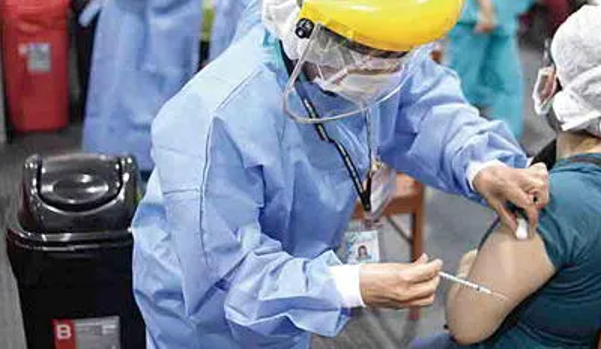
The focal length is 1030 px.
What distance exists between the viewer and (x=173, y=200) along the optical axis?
5.16 ft

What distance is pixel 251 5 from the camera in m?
1.88

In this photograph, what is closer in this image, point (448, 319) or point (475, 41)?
point (448, 319)

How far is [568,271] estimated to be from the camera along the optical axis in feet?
5.66

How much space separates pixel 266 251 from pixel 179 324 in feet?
1.02

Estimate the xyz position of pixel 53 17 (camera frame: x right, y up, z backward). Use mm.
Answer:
(-1077, 685, -4507)

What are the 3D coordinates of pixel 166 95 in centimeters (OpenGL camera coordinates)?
(-51, 30, -390)

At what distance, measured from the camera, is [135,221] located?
73.5 inches

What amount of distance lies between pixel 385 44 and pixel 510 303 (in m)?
0.53

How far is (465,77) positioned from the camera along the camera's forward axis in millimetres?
4607

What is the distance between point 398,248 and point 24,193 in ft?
5.83

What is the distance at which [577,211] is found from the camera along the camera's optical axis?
170 centimetres

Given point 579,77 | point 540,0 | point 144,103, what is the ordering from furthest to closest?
point 540,0, point 144,103, point 579,77

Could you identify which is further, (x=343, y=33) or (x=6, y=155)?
(x=6, y=155)

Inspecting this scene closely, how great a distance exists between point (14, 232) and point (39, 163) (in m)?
0.17

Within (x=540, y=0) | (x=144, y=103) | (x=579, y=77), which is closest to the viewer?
(x=579, y=77)

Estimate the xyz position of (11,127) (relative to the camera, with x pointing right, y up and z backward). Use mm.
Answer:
(-1310, 215, -4699)

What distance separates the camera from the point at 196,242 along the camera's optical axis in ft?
5.14

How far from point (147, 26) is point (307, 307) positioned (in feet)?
8.17

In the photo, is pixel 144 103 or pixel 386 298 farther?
pixel 144 103

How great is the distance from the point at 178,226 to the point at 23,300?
78 cm

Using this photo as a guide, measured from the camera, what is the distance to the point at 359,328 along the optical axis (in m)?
3.18

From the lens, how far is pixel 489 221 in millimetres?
3937
